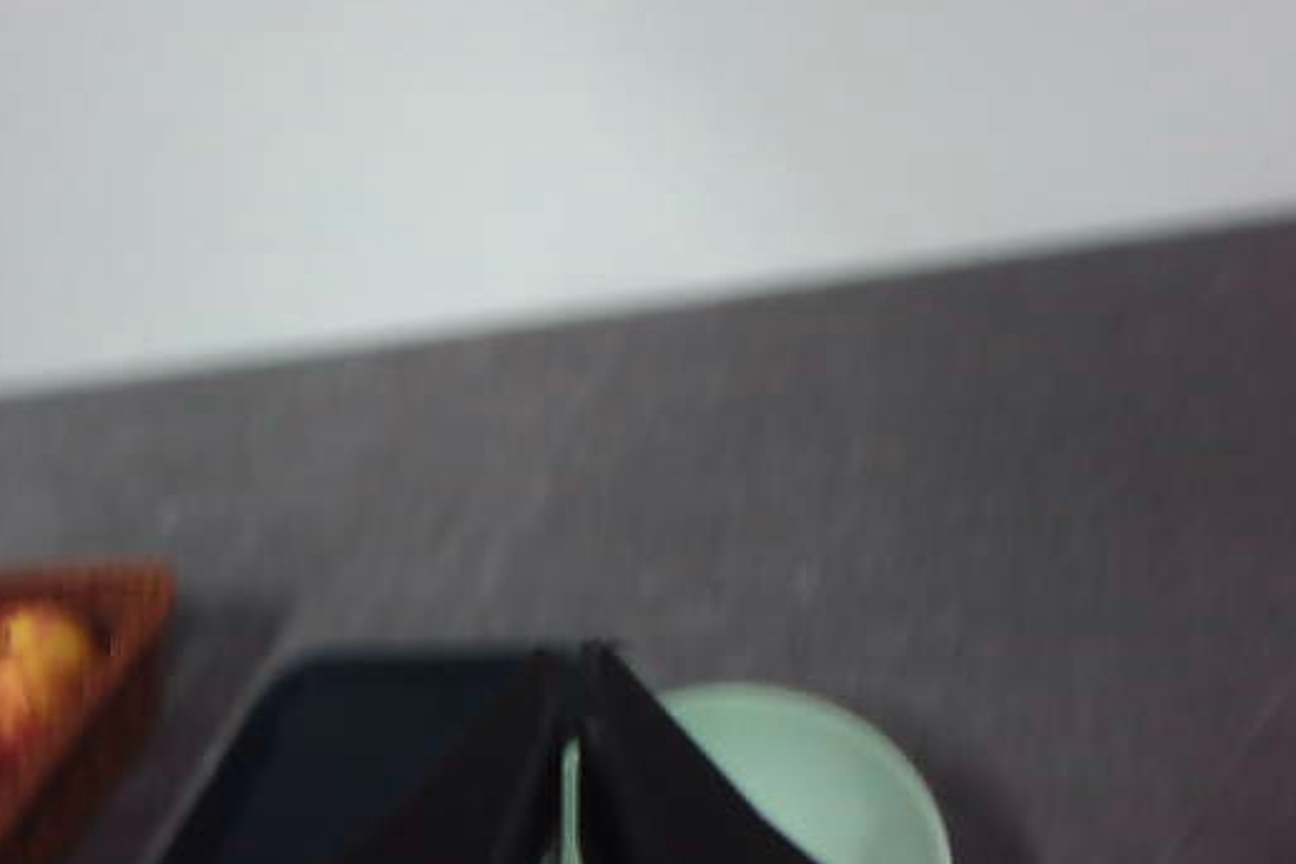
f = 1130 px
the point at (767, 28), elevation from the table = 160 millimetres
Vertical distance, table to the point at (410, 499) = 0 millimetres
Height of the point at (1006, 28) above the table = 132 millimetres
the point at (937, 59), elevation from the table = 123 millimetres
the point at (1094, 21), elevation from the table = 126 millimetres
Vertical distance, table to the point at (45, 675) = 66 millimetres
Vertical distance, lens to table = 340 millimetres
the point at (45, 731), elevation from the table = 62 millimetres
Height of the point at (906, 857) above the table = 26 millimetres
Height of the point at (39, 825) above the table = 27 millimetres
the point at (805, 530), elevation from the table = 0 millimetres
